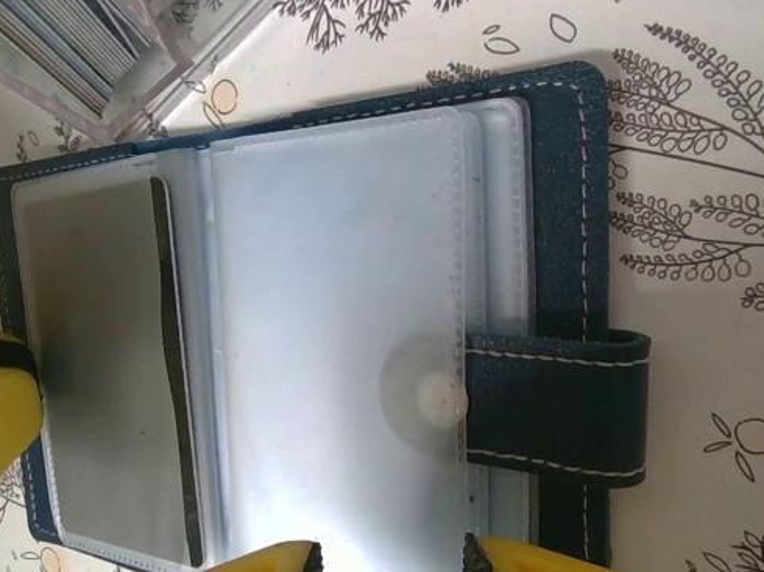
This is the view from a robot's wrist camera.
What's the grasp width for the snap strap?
26mm.
